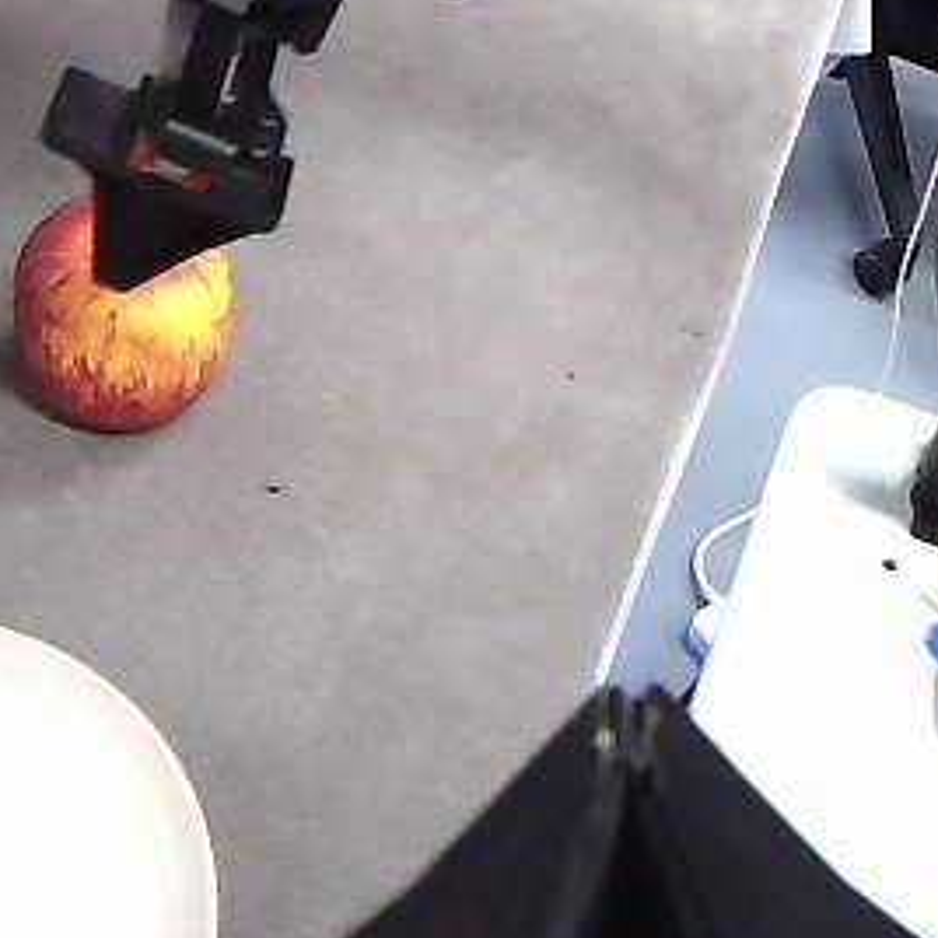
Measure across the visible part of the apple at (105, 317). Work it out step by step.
Real size ≈ 6.8 cm
Edge pixels: (16, 281), (217, 363)
Apparent size = √((217 − 16)² + (363 − 281)²) = 217 px
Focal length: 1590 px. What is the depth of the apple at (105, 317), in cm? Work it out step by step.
Depth = focal length × real size ÷ apparent size = 1590 × 6.8 ÷ 217 = 49.8 cm
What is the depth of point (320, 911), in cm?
46.3
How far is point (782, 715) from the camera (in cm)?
53.5
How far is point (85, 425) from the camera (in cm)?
55.6
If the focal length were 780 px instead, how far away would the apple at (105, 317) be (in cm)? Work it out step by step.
Depth = focal length × real size ÷ apparent size = 780 × 6.8 ÷ 217 = 24.4 cm
